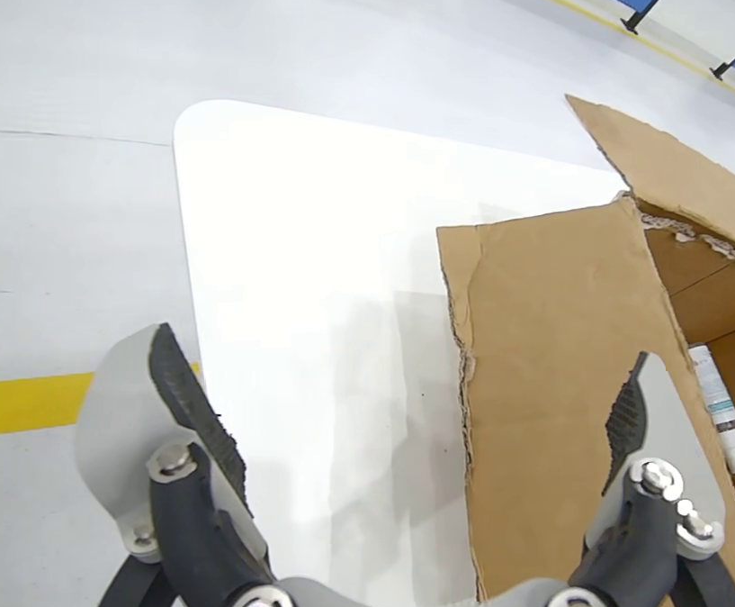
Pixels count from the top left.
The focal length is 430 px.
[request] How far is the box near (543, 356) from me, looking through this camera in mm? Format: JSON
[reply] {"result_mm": 214}
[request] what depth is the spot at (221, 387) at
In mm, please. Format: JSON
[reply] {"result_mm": 263}
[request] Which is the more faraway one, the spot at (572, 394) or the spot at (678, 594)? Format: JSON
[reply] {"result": "spot at (572, 394)"}
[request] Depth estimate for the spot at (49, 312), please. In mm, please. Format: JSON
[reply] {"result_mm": 895}
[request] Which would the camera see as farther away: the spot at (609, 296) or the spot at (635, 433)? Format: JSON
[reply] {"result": "spot at (609, 296)"}
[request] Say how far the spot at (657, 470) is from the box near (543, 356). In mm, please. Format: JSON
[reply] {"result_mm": 141}
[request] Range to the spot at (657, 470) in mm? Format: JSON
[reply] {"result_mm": 77}
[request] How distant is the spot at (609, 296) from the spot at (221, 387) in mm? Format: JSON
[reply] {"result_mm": 226}
